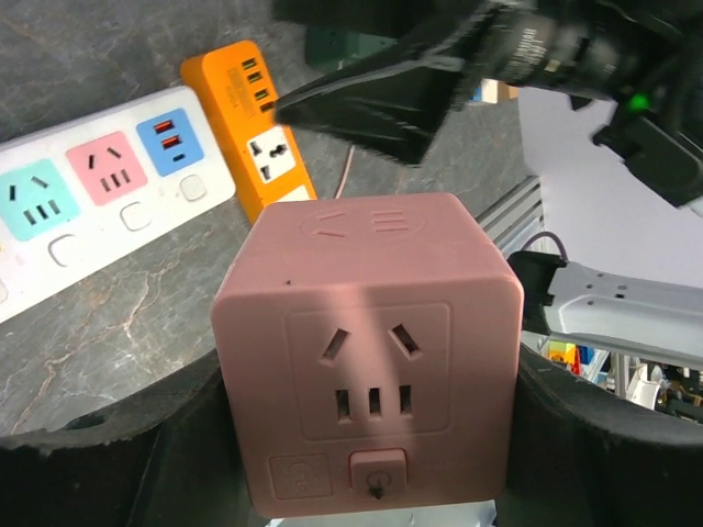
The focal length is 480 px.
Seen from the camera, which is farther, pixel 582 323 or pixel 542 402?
pixel 582 323

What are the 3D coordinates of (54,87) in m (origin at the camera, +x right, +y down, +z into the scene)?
(-0.172, -0.102, 0.284)

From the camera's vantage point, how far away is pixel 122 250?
292 mm

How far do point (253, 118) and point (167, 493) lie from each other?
12.16 inches

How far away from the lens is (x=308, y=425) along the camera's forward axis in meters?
0.10

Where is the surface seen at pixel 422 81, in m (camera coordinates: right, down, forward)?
(0.033, -0.083, 0.216)

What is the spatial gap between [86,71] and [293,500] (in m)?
0.29

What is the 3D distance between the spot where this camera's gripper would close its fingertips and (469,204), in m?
0.51

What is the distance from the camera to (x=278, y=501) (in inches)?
4.12

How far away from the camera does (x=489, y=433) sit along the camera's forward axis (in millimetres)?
98

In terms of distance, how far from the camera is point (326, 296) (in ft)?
0.29

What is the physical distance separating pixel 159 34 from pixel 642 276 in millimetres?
745

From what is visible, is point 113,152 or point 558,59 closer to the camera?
point 558,59

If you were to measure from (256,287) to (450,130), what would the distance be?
53.7cm

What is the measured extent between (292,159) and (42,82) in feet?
0.53

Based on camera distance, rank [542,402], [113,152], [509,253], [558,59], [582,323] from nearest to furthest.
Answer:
[542,402] → [558,59] → [113,152] → [582,323] → [509,253]

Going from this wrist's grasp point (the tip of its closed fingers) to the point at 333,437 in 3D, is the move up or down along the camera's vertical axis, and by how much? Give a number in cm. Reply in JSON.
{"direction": "down", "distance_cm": 1.7}

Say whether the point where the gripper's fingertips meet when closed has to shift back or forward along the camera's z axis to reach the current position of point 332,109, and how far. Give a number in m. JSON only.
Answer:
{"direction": "forward", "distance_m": 0.082}

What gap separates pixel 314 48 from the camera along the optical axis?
1.300 ft

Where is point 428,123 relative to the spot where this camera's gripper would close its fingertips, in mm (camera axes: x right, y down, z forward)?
(32, -89, 86)

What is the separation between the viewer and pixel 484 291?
0.289 ft

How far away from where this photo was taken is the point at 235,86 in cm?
33.1

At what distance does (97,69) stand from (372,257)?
0.28 meters

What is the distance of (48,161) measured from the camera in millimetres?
260

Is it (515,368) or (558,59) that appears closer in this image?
(515,368)

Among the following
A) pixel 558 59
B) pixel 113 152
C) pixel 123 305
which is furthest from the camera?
pixel 123 305

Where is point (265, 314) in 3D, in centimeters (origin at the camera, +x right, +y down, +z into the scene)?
(-1.6, 1.0, 9.0)
